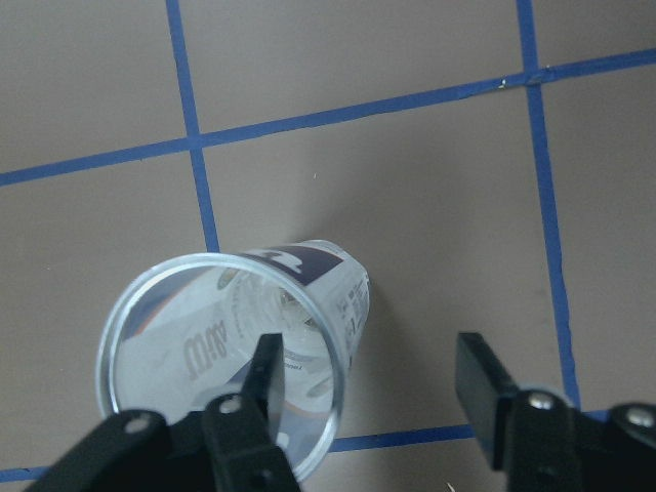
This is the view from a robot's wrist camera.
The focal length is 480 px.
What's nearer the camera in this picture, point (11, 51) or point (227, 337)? Point (227, 337)
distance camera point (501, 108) 12.8 inches
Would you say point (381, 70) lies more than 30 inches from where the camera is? No
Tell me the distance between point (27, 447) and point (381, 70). 15.5 inches
